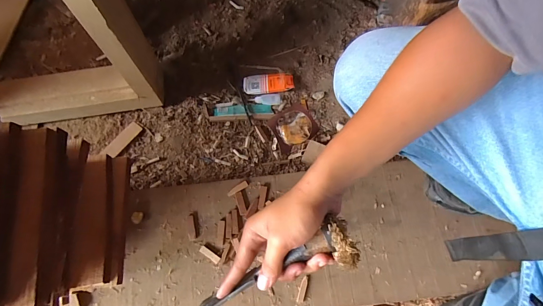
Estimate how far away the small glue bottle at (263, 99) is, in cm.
75.5
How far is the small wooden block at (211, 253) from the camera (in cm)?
60.5
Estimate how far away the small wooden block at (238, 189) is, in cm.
64.4
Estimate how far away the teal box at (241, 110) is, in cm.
74.9
